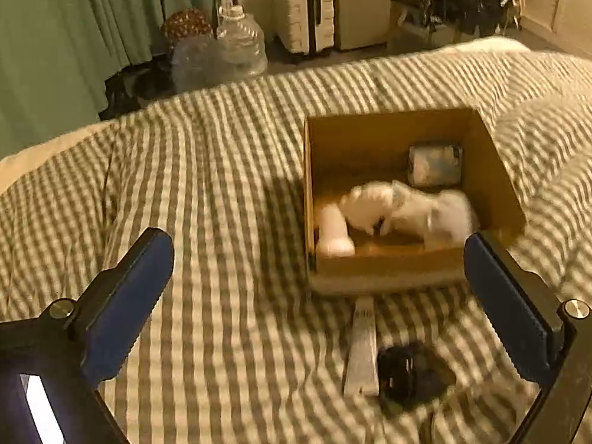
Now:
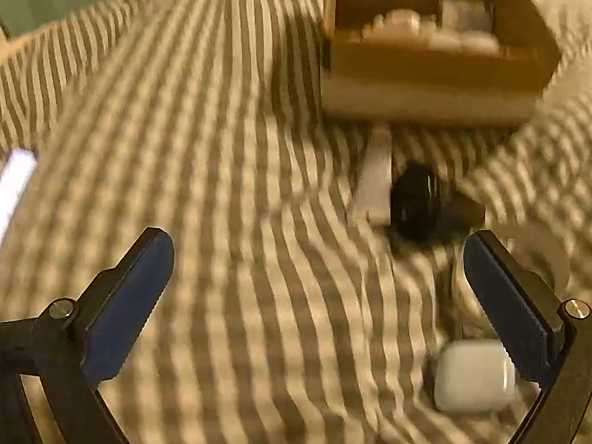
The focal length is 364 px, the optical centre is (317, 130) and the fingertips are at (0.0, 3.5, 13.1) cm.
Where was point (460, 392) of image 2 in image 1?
out of view
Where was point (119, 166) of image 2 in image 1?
[150, 390]
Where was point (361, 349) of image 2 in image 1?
out of view
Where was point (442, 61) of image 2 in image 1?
[415, 258]
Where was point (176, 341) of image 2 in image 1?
out of view
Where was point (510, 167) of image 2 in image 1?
[480, 319]
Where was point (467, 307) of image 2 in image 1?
[445, 443]
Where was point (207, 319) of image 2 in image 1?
out of view
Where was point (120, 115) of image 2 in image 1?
[140, 341]
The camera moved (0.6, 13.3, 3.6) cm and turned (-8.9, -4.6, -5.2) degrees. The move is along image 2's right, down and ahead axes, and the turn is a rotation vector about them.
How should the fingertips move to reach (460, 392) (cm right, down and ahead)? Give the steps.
Same point in image 1: out of view, so can't triangulate
Depth ~ 15.5 cm
Right of the camera ~ 8.1 cm
Down from the camera ~ 14.8 cm
Offset = (right, down, depth) - fingertips = (8.1, 14.8, 15.5) - (0.0, 3.5, 13.1) = (8.1, 11.3, 2.4) cm
Between the fingers? no
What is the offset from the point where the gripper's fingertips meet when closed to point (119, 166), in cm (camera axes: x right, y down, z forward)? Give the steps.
Same point in image 1: (150, 390)
Lens distortion: too large to triangulate
Depth ~ 21.2 cm
Right of the camera ~ -12.9 cm
Down from the camera ~ 2.3 cm
Offset = (right, down, depth) - fingertips = (-12.9, 2.3, 21.2) - (0.0, 3.5, 13.1) = (-12.9, -1.2, 8.1) cm
Between the fingers? no
